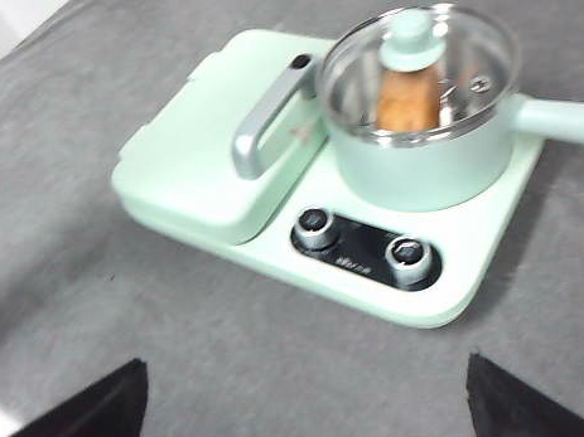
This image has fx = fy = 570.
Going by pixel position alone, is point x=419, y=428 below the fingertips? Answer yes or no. Yes.
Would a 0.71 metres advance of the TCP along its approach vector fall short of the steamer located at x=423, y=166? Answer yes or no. No
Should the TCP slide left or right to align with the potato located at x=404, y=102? I'm going with right.
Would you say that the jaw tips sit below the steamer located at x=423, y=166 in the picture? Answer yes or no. Yes.
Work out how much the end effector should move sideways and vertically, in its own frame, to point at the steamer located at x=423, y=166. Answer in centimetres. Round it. It's 9 centimetres to the right and 3 centimetres down in the gripper's frame.
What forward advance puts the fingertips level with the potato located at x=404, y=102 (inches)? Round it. About 14 inches.
